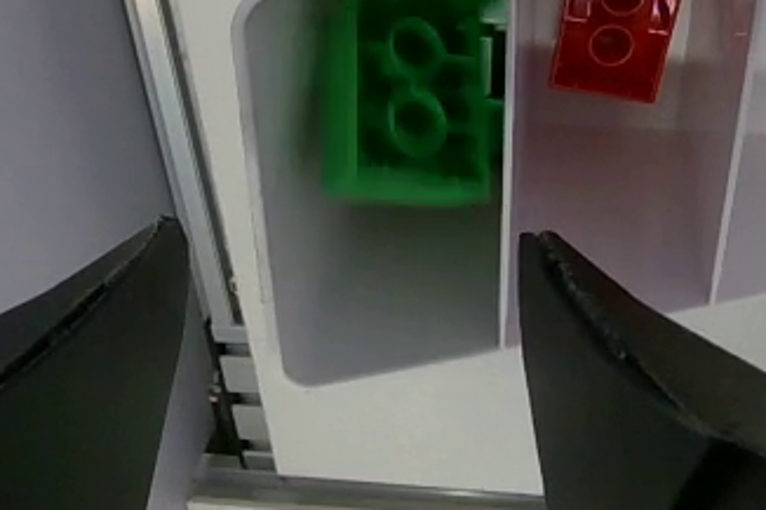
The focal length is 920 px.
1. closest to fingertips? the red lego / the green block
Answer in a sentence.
The green block — that one's closer.
